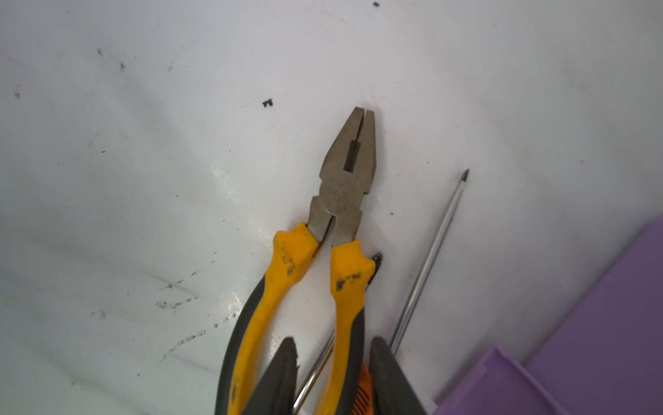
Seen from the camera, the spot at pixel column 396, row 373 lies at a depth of 7.5 cm.
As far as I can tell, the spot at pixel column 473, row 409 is 12.3 cm from the camera.
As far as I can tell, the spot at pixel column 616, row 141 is 12.6 cm from the camera.
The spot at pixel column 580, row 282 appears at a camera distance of 13.0 cm.
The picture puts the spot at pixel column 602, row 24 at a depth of 12.3 cm.
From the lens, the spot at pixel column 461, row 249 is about 13.2 cm away.
